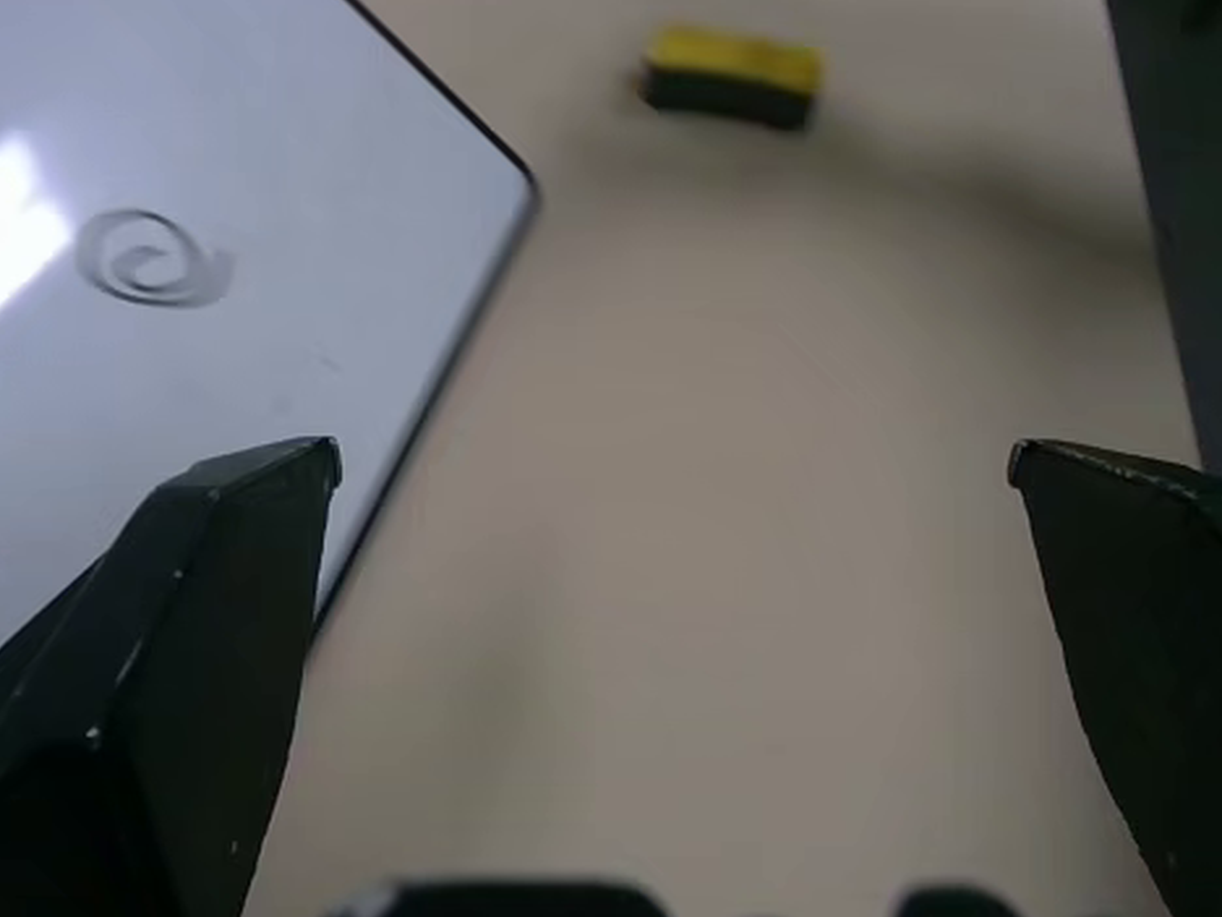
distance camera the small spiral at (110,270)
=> It's roughly 21.9 cm from the lens.
